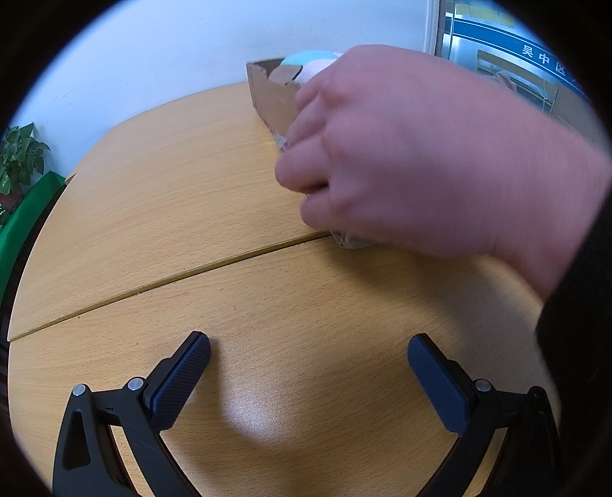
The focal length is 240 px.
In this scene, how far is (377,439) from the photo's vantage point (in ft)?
0.265

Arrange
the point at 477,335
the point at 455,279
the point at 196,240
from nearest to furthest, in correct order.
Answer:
the point at 477,335 < the point at 455,279 < the point at 196,240

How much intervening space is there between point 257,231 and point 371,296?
84 mm

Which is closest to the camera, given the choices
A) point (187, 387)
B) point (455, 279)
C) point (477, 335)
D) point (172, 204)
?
point (187, 387)

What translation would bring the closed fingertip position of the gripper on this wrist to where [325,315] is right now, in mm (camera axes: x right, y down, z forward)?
(10, -9, -11)

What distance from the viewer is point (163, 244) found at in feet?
0.495

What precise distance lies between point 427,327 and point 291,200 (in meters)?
0.129

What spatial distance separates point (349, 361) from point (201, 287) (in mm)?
93

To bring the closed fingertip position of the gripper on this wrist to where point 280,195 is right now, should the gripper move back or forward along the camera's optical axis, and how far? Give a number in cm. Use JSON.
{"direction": "forward", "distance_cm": 4.7}

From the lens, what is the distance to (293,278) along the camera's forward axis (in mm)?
133

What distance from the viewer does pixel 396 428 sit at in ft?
0.273

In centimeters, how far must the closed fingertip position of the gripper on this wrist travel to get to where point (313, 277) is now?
2.8

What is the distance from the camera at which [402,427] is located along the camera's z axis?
8.3 cm

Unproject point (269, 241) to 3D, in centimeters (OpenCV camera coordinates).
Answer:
(-2.3, -1.5, 14.9)

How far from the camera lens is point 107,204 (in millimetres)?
194

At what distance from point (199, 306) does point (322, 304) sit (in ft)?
0.227

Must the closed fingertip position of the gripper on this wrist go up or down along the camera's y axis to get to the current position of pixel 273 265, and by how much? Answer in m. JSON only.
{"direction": "up", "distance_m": 0.034}

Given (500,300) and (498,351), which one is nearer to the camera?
(498,351)

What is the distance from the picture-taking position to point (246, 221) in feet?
0.529

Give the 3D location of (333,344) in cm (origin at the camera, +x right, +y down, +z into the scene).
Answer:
(1.4, 3.9, 11.0)

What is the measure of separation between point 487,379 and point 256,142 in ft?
0.986

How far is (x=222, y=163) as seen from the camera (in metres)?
0.216

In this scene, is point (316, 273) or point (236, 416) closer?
point (236, 416)

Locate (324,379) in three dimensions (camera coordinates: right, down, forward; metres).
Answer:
(0.009, 0.053, 0.100)

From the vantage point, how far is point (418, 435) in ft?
0.261

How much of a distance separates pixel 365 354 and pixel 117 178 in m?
0.354

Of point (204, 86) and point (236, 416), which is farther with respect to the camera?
point (204, 86)
